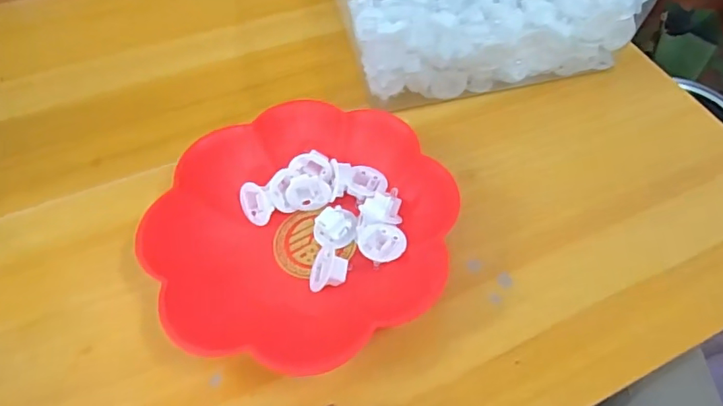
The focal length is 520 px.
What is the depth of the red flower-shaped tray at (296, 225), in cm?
36.6
